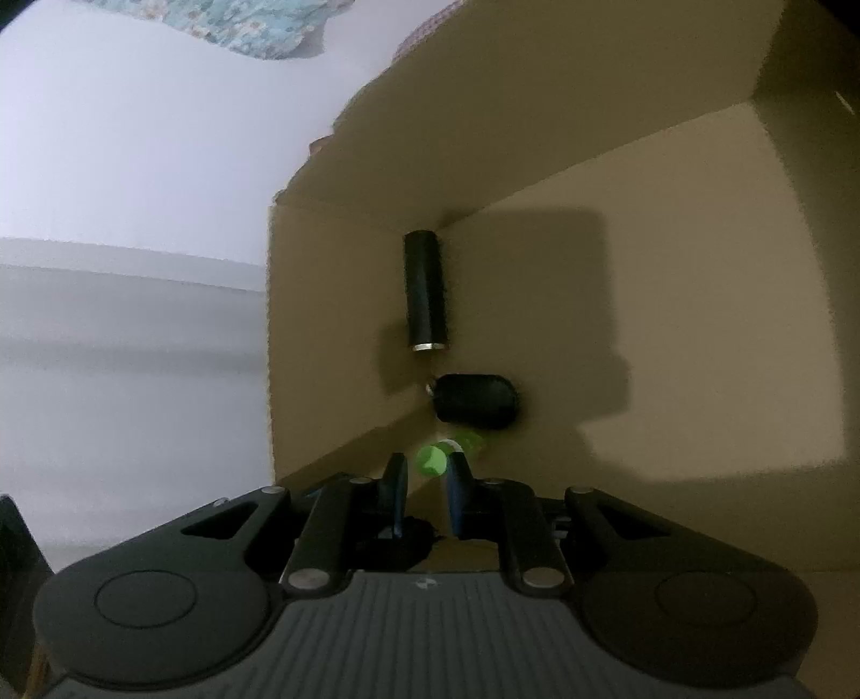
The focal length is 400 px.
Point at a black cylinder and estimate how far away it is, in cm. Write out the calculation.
Pixel: (422, 263)
Edges: (406, 291), (443, 289)
Size in the image = √((443 - 406)² + (291 - 289)²) = 37 px
True size ≈ 2.3 cm
Depth = focal length · true size / size in the image = 400 · 2.3 / 37 = 24.9 cm
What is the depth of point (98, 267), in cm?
64.2
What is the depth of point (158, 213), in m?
0.566
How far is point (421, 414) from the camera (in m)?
0.250
